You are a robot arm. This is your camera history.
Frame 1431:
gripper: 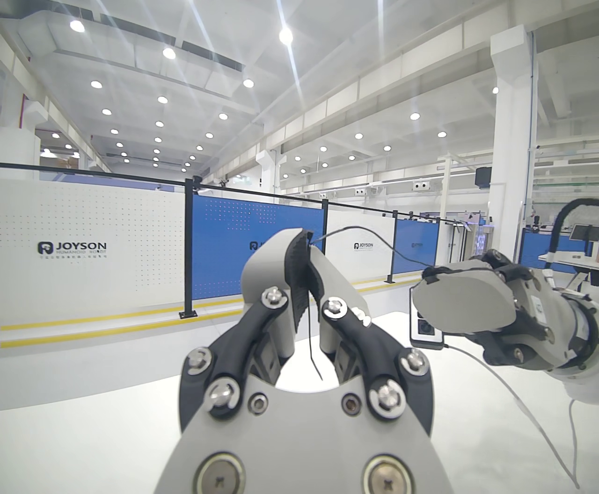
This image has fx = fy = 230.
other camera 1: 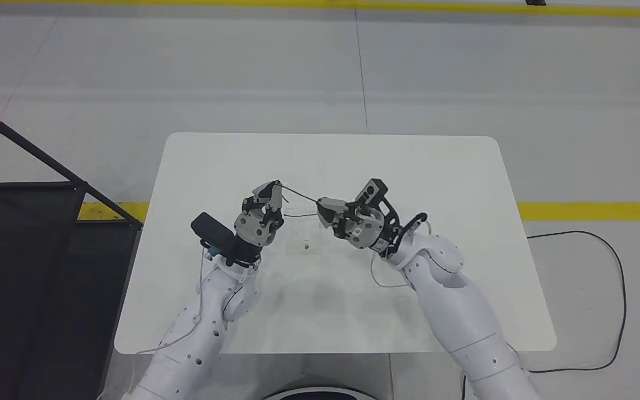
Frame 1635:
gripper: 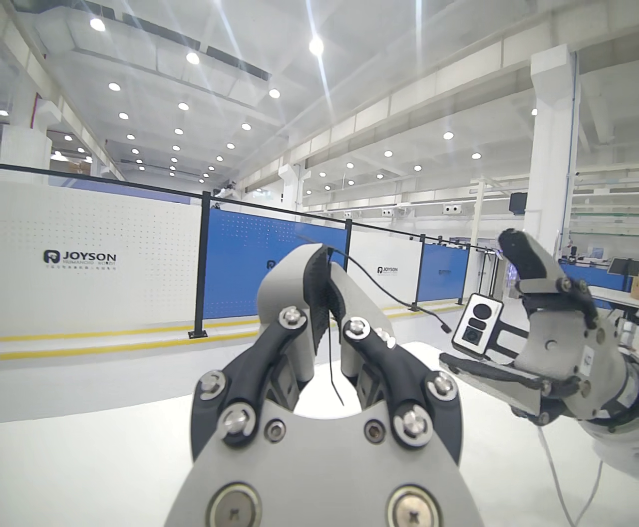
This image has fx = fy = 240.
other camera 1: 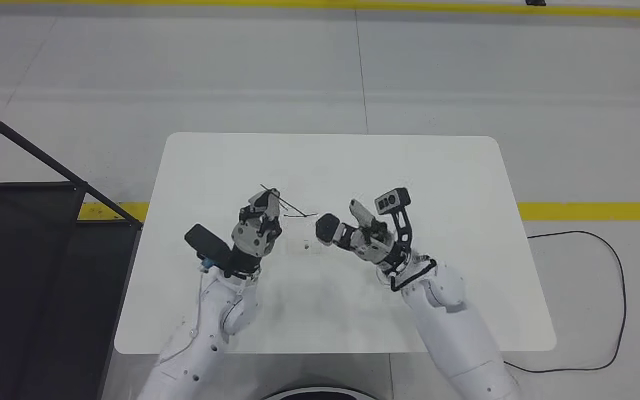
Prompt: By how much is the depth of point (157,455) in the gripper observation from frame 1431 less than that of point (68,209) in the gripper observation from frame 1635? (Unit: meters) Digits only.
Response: 1.18

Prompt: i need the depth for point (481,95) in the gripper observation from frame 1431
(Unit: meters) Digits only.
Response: 4.39

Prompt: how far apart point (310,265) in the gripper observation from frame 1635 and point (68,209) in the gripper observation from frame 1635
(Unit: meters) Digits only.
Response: 2.18

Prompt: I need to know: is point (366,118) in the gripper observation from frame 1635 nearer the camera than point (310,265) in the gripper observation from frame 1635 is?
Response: no

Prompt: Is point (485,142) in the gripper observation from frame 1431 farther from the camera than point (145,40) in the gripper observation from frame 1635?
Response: yes

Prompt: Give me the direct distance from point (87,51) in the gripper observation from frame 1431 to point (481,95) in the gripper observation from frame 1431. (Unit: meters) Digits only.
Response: 7.75

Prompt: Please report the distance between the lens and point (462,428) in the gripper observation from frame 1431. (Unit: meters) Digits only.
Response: 0.35

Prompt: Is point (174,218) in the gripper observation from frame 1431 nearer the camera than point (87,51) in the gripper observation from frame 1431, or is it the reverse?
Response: point (174,218) in the gripper observation from frame 1431

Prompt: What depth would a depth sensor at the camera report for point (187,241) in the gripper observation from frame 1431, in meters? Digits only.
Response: 1.78

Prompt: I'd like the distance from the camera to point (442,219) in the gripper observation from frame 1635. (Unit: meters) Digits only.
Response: 6.93

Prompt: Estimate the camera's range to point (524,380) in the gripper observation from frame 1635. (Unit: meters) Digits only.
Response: 0.17

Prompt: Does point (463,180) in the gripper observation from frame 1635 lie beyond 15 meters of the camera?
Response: no

